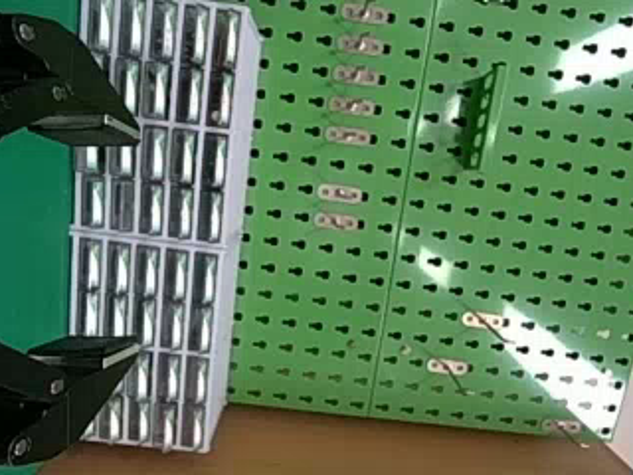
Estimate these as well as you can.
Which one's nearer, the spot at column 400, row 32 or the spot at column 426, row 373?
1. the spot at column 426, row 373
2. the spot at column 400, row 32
2

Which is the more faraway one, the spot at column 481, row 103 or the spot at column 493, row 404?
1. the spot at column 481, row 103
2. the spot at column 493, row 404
2

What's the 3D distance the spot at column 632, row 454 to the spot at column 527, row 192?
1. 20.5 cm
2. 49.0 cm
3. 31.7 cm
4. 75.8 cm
4

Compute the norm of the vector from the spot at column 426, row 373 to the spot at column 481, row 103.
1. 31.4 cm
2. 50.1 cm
2

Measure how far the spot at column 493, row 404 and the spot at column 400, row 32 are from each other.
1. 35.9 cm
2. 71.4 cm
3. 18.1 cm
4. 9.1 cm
2

